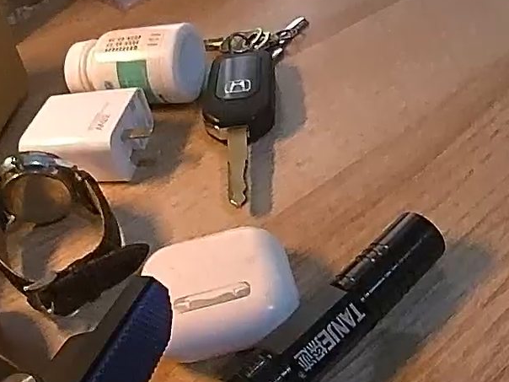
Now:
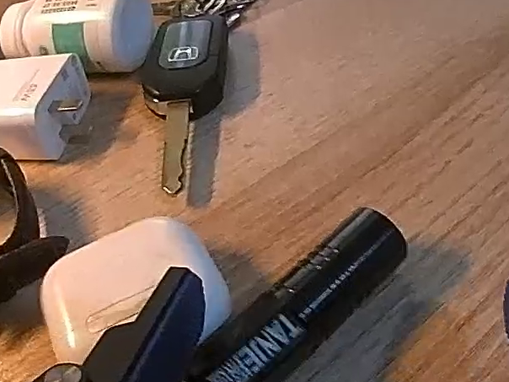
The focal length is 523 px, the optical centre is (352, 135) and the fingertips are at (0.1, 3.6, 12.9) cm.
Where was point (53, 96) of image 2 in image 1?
[124, 126]
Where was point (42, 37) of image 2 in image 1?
[107, 73]
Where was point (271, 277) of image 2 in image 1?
[330, 270]
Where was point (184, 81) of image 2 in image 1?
[240, 110]
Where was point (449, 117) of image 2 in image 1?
[472, 133]
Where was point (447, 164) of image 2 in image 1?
[471, 173]
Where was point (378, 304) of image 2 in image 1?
[418, 288]
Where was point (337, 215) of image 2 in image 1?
[381, 218]
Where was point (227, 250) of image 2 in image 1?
[289, 250]
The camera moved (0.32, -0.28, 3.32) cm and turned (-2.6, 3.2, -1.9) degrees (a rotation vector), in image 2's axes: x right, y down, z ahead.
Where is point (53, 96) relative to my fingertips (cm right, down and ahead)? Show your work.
Same point in image 1: (124, 126)
Lens distortion: too large to triangulate
Depth: about 18.5 cm
Right of the camera: about -12.0 cm
Down from the camera: about -1.6 cm
From the fingertips = (right, down, depth) - fingertips = (-12.0, -1.6, 18.5) - (0.1, 3.6, 12.9) = (-12.1, -5.2, 5.6) cm
Between the fingers? no
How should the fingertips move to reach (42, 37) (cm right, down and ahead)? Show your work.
Same point in image 1: (107, 73)
Lens distortion: too large to triangulate
Depth: about 20.9 cm
Right of the camera: about -14.4 cm
Down from the camera: about -4.5 cm
From the fingertips = (right, down, depth) - fingertips = (-14.4, -4.5, 20.9) - (0.1, 3.6, 12.9) = (-14.5, -8.1, 8.0) cm
Between the fingers? no
